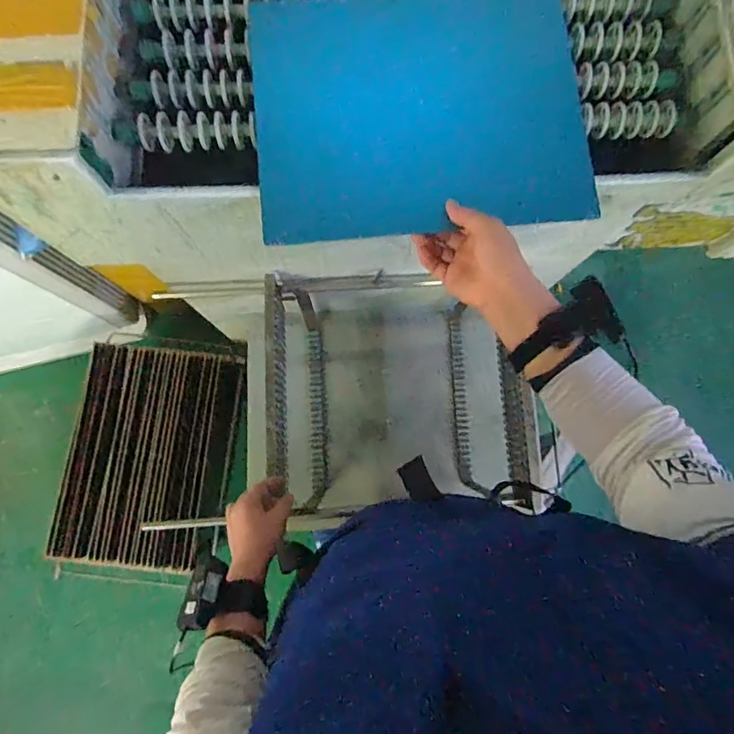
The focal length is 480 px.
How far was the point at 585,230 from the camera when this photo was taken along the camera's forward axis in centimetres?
76.4

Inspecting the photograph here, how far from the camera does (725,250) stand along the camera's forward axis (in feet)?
2.392

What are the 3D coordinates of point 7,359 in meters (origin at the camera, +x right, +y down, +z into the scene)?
(-1.177, -0.023, 1.558)

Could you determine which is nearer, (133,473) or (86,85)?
(86,85)

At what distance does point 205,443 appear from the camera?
118.2cm

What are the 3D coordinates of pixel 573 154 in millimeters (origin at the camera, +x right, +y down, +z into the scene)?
(243, -249, 557)

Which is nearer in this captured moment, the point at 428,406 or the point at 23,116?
the point at 23,116

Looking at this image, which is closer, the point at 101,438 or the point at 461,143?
the point at 461,143

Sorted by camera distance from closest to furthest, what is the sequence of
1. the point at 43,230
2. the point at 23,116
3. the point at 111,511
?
the point at 23,116 < the point at 43,230 < the point at 111,511

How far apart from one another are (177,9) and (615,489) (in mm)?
729

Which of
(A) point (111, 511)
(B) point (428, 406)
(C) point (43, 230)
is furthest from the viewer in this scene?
(A) point (111, 511)

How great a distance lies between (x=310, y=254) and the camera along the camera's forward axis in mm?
812

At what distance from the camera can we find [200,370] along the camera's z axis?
118.7cm

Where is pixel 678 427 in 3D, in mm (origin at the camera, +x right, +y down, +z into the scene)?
(273, 53, 417)

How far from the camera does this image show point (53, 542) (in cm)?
111.3

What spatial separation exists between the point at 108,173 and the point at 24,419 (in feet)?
5.213

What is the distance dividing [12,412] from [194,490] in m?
1.058

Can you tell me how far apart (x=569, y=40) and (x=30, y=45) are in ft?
1.990

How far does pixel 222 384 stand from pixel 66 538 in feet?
1.641

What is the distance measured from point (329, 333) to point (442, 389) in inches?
10.45

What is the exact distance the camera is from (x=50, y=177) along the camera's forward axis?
0.491m

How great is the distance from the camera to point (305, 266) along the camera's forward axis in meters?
0.818

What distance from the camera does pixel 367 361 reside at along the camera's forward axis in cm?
102.3
